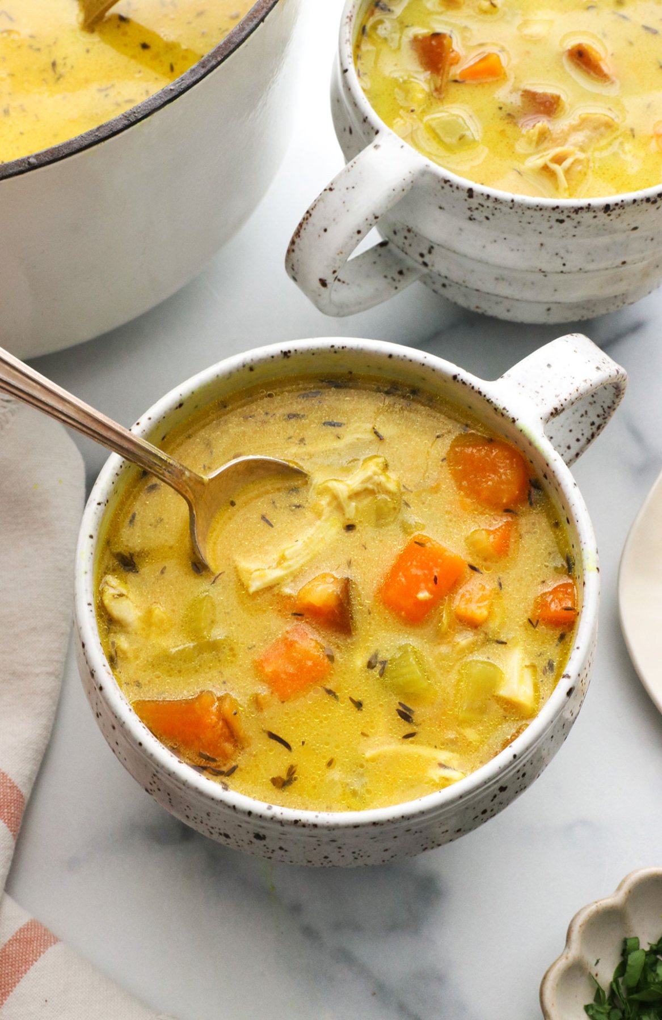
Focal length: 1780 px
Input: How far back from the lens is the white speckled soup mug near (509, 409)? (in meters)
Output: 0.433 meters
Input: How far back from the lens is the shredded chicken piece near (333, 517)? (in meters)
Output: 0.440 meters
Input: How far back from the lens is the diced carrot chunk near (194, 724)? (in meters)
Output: 0.413 meters
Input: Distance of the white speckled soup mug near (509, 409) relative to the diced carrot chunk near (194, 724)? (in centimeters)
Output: 10.8 centimeters
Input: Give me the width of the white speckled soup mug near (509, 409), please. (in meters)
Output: 0.123 meters
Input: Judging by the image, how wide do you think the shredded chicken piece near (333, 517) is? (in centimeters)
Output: 1.4 centimeters
